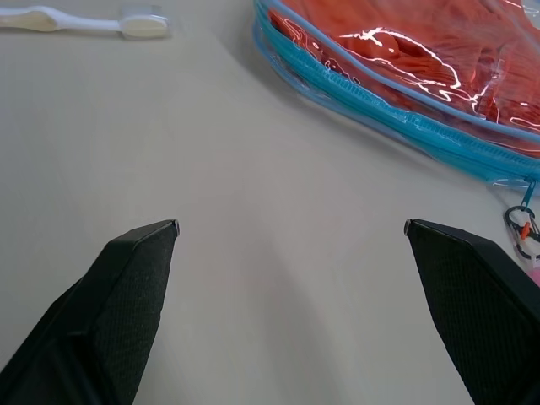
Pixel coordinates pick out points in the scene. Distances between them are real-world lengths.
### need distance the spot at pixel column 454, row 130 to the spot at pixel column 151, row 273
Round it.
I get 0.18 meters.

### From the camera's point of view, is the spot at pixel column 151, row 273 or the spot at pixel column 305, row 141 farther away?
That's the spot at pixel column 305, row 141.

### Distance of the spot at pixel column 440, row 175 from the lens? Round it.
Around 0.22 meters.

